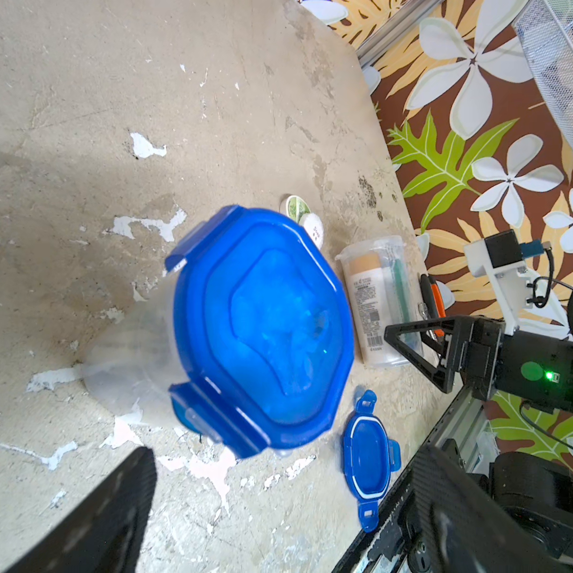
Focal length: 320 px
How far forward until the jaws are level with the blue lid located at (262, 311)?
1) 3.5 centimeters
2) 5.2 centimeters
1)
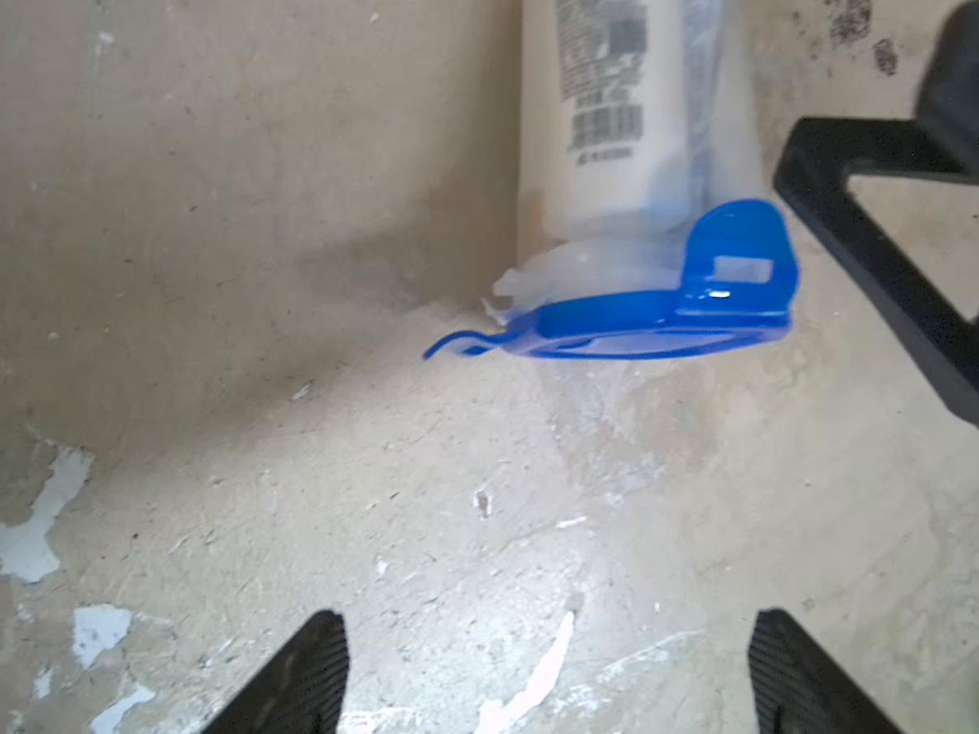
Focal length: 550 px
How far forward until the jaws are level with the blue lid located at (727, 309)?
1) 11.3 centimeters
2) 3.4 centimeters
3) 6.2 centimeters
3)
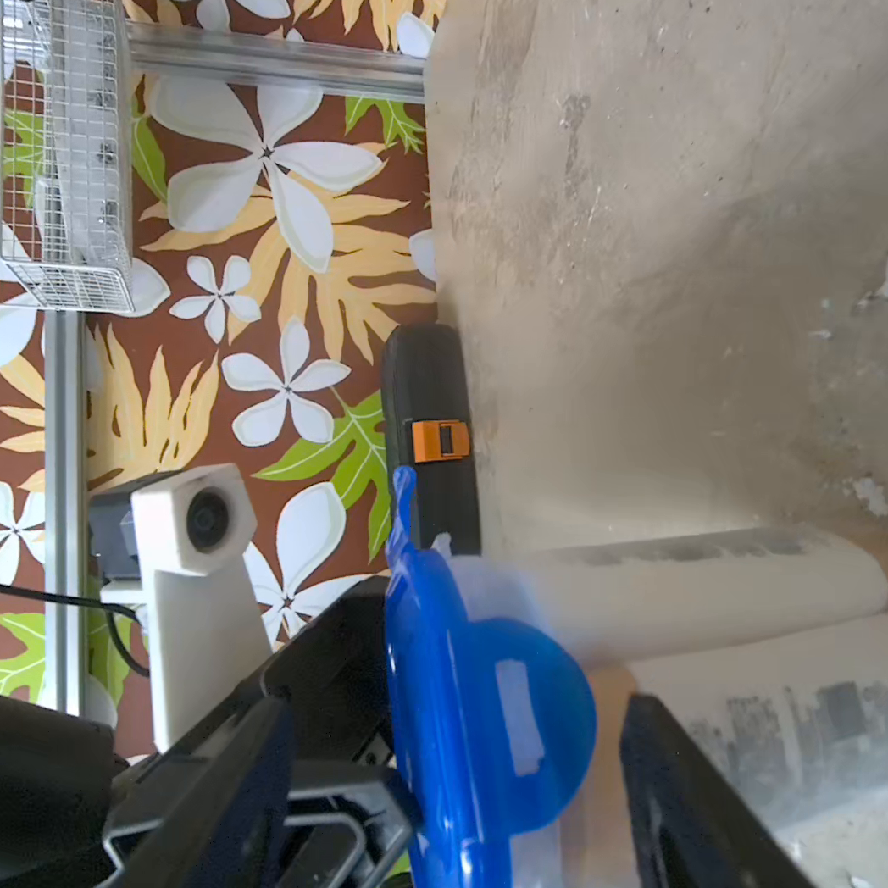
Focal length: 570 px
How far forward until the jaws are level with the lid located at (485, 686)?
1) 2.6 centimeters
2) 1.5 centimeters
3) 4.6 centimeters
2)
